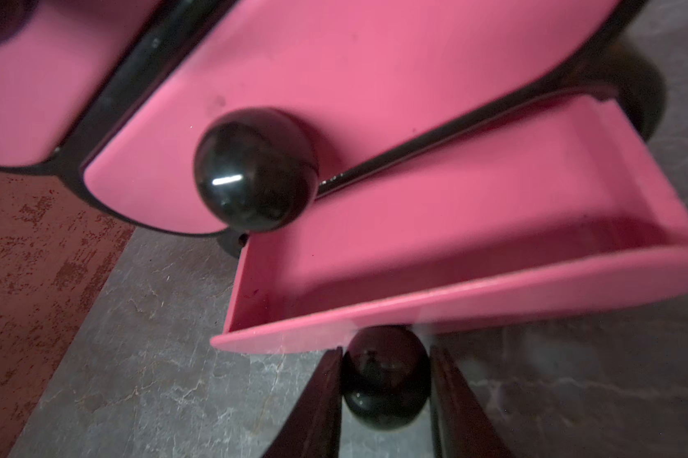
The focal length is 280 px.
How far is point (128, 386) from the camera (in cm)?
26.2
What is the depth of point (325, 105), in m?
0.073
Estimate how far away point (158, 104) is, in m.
0.073
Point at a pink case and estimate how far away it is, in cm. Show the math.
Location: (537, 220)
Edge pixels: (239, 261), (673, 189)
Size in pixels = √((673 − 239)² + (261 − 189)²) = 440 px
Actual size ≈ 17.3 cm
Depth = focal length × actual size ÷ size in pixels = 280 × 17.3 ÷ 440 = 11.0 cm
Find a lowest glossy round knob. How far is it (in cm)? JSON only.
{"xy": [254, 165], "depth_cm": 6.5}
